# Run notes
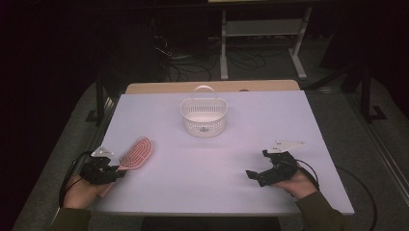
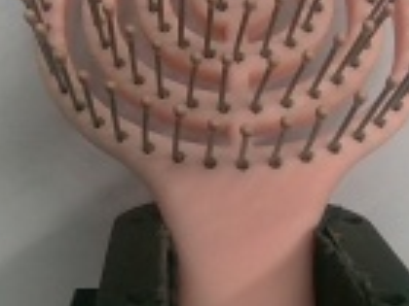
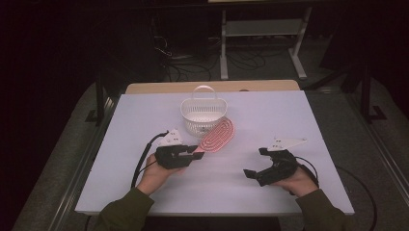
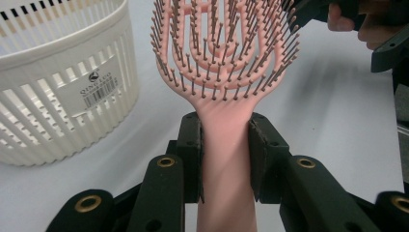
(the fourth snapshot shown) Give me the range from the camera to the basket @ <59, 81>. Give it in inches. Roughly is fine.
~5 inches
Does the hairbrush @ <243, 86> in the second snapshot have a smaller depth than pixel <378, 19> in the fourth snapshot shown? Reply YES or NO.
YES
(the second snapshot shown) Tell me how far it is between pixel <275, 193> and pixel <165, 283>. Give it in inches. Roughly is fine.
~1 inch
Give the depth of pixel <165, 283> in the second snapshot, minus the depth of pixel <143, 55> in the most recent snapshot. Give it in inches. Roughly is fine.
-8 inches
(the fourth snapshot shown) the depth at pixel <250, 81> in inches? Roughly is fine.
~3 inches
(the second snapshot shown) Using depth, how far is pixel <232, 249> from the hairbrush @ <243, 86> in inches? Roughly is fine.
~1 inch
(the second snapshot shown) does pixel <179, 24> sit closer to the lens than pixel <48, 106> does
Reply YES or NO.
YES
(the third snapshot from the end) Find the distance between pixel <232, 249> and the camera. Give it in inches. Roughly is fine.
~4 inches
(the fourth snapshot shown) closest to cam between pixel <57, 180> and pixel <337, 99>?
pixel <57, 180>
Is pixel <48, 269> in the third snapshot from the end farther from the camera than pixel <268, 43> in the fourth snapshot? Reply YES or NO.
YES
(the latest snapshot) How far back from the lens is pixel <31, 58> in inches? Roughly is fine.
~4 inches
